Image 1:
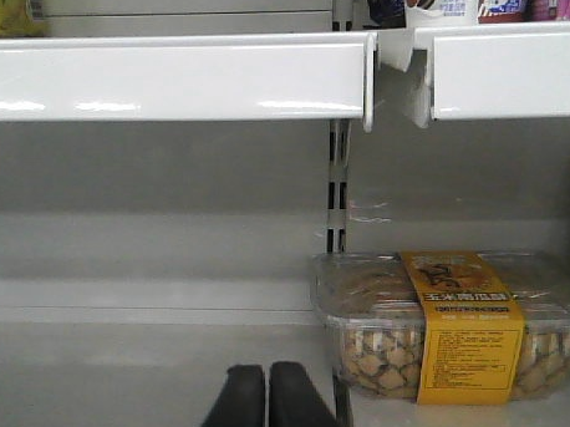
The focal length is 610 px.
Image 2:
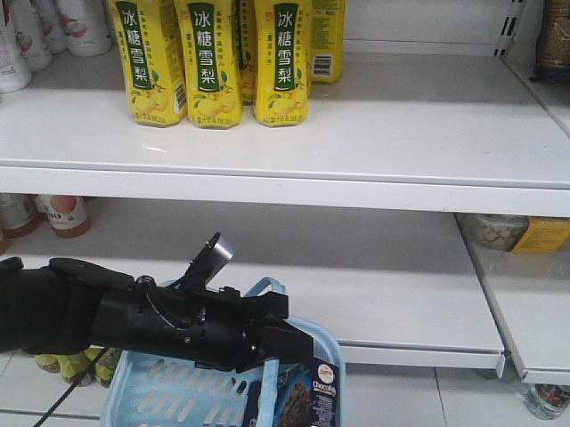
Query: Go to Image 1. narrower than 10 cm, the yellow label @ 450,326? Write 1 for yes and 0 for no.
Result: 1
